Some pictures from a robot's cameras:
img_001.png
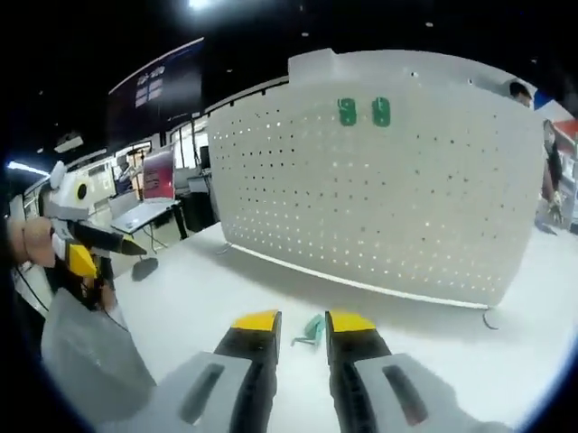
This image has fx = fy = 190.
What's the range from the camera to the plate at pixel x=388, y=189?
It's 10.2 inches away.

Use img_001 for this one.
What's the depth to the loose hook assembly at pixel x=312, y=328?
The camera is 10.6 inches from the loose hook assembly at pixel x=312, y=328.

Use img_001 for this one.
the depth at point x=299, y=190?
Estimated at 13.5 inches.

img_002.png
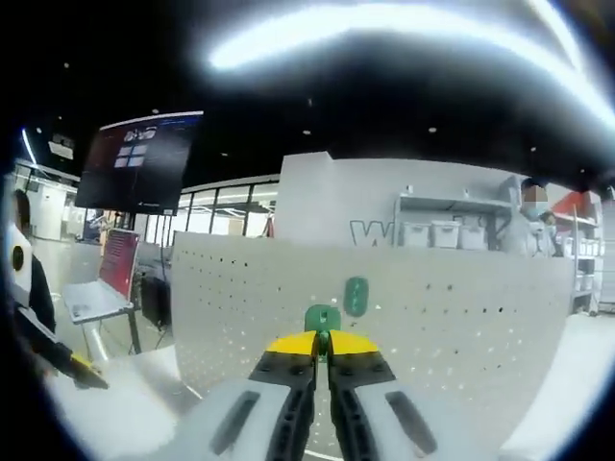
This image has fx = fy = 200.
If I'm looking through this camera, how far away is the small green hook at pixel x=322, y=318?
Roughly 5.0 inches.

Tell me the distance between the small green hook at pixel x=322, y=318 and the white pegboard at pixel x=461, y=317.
My estimate is 6.5 inches.

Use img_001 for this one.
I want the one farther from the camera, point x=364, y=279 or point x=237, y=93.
Point x=237, y=93 is the more distant one.

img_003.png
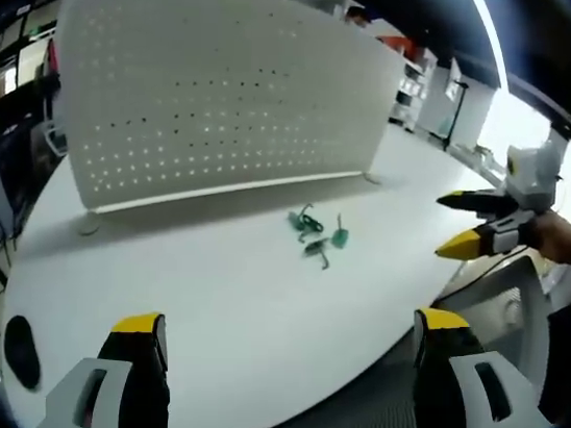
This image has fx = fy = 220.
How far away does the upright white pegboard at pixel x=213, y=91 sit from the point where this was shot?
It's roughly 11.4 inches from the lens.

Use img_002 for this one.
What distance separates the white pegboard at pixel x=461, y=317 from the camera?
That's 6.8 inches.

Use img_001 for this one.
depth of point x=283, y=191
Depth: 14.3 inches.

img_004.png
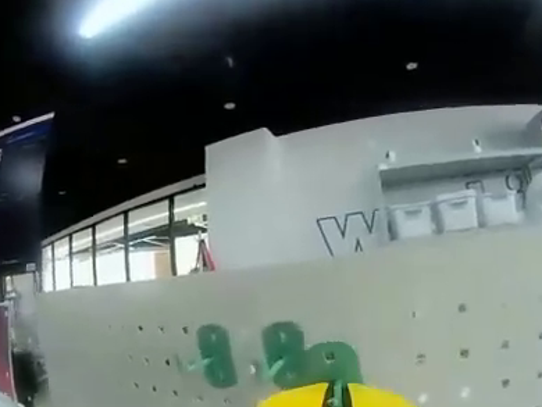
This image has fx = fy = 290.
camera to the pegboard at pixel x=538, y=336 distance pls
I'd say 3.9 inches.

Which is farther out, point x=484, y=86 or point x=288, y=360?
Point x=484, y=86 lies farther out.

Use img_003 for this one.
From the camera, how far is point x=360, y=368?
Roughly 7.8 inches.

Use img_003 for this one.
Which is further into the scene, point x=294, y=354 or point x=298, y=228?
Point x=298, y=228 is farther.

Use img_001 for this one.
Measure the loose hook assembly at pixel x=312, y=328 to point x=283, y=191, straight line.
They're about 9.9 inches apart.

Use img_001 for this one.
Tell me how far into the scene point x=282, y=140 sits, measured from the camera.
Looks like 12.6 inches.

